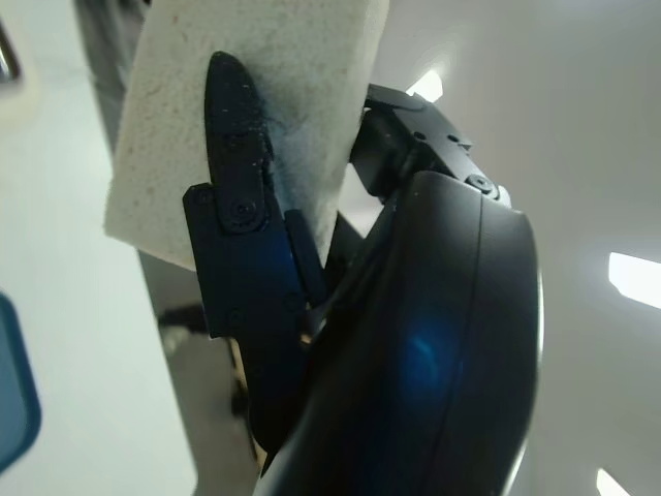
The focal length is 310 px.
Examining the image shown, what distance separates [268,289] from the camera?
0.241ft
